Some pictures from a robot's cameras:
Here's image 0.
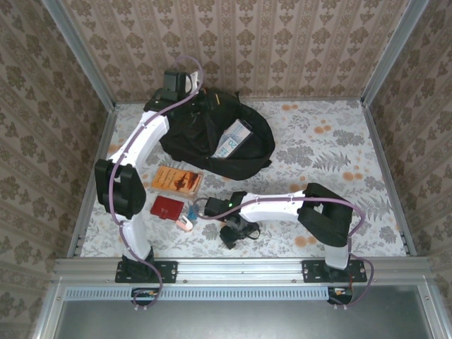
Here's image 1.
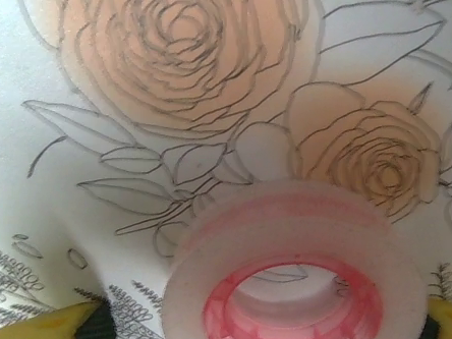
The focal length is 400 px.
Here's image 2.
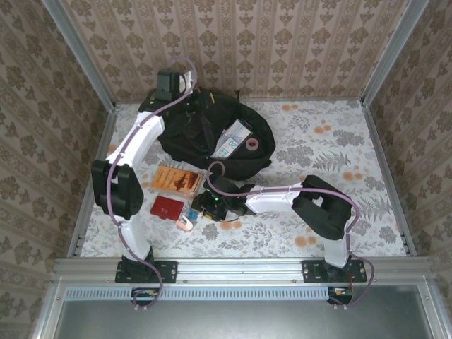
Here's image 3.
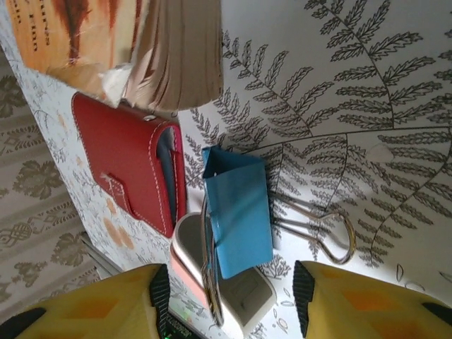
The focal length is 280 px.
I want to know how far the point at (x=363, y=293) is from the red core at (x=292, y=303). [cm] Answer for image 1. I'd say 1.8cm.
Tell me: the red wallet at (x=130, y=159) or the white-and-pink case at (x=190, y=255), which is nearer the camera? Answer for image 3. The white-and-pink case is in front.
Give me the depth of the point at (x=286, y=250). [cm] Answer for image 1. That's 6.7cm.
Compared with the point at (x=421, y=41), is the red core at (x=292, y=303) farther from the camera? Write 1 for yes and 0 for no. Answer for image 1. 1
